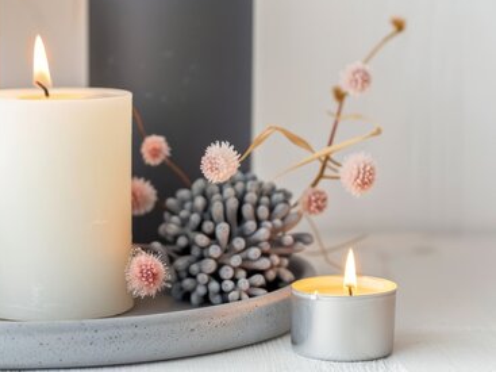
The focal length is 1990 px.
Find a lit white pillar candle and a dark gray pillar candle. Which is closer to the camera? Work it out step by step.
Lit white pillar candle: at (49, 200), depth ≈ 80.7 cm
Dark gray pillar candle: at (173, 48), depth ≈ 91.0 cm
Depths: 80.7 < 91.0
Answer: lit white pillar candle
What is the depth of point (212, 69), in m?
0.914
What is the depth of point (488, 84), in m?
1.064
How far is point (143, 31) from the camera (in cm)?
91.1
